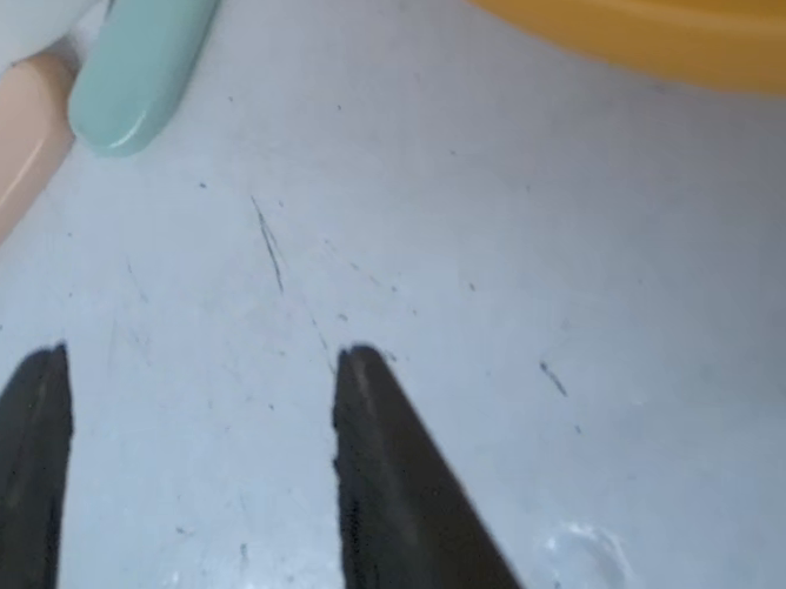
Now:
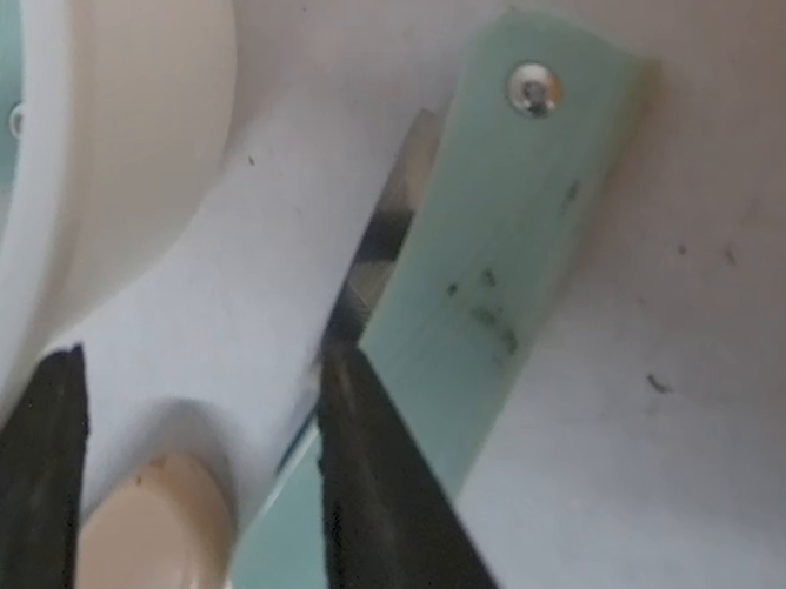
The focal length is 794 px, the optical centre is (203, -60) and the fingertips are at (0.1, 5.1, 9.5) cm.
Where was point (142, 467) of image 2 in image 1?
[20, 63]
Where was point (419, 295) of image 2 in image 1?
out of view
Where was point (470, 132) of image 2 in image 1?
out of view
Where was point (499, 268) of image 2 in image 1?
out of view
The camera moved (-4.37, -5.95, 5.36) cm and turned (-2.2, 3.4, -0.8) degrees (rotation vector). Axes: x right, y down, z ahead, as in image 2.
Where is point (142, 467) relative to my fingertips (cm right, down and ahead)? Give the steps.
Same point in image 1: (20, 63)
Lens distortion: small
Corrected for the turn = (20, 63) rotated by (2.2, -3.4, 0.8) degrees = (-31, 31)
Parallax in y = 31 - 467 = -436 px
Pixels from centre = 31 - (-60) = 91 px
Depth = (focal length × move down - pixels from centre × move ahead) / parallax = (794 × (-5.95) - 91 × 5.36) / (-436) = (-4724.3 - 487.76) / (-436) = -5212.06 / (-436) = 12.0 cm
Right of the camera ≈ -0.9 cm
Down from the camera ≈ 7.5 cm
From the fingertips = (right, down, depth) - fingertips = (-0.9, 7.5, 12.0) - (0.1, 5.1, 9.5) = (-1.0, 2.4, 2.5) cm
Is that point where the fingertips would close? no
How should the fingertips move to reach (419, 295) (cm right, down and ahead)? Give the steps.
Same point in image 1: out of view, so can't triangulate
Estimated depth ≈ 10.7 cm
Right of the camera ≈ 2.9 cm
Down from the camera ≈ 4.5 cm
From the fingertips = (right, down, depth) - fingertips = (2.9, 4.5, 10.7) - (0.1, 5.1, 9.5) = (2.8, -0.6, 1.2) cm
Is that point where the fingertips would close? maybe
